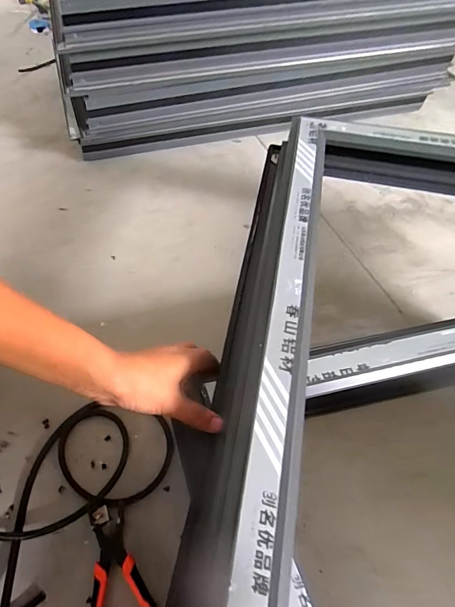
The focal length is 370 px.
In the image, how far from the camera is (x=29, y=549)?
16.12 inches

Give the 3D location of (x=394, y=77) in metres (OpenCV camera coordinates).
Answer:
(0.356, -0.516, 0.958)

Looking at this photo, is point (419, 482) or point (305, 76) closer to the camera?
point (419, 482)

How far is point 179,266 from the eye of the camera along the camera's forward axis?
694 millimetres

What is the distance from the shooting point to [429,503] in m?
0.508

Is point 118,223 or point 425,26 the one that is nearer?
point 118,223

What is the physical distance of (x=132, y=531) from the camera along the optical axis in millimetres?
431

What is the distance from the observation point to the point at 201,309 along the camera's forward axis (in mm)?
653

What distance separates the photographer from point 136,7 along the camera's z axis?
2.116 ft

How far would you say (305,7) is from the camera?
762 millimetres

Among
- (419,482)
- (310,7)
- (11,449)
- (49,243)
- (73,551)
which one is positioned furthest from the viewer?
(310,7)

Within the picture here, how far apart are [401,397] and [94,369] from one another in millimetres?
462

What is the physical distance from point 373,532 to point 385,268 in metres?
0.442

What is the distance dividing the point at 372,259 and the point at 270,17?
50.2cm

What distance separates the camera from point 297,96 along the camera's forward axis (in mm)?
900

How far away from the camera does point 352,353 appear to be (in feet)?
1.466

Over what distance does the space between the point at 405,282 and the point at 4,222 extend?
0.773 m

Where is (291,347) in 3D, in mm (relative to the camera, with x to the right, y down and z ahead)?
(49, 38, 348)

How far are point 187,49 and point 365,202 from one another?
47.2 centimetres

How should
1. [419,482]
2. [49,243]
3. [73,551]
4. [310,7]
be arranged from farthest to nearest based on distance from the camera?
[310,7], [49,243], [419,482], [73,551]

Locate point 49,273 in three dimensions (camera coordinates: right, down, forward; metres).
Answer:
(-0.334, -0.056, 0.634)

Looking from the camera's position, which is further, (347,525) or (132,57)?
(132,57)

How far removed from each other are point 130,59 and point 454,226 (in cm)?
71.1
